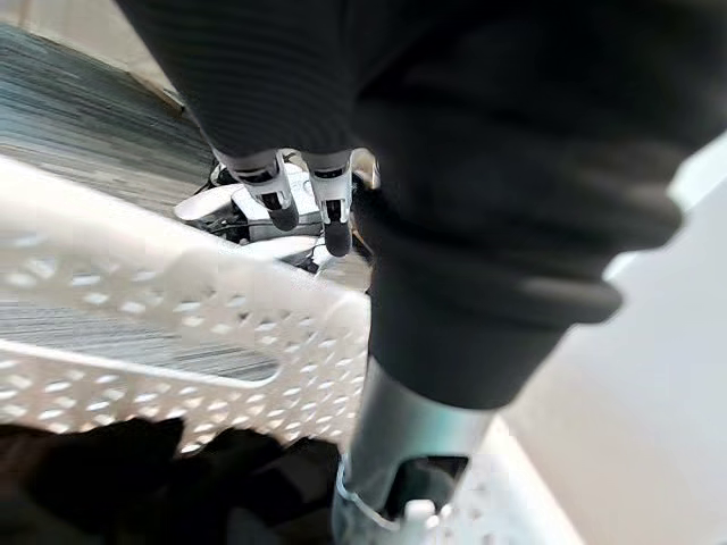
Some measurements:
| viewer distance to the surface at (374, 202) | 6.3 cm |
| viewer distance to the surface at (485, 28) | 3.9 cm |
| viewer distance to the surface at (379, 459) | 7.5 cm |
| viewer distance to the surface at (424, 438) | 6.9 cm |
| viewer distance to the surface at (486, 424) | 7.3 cm |
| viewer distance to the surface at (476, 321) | 5.9 cm |
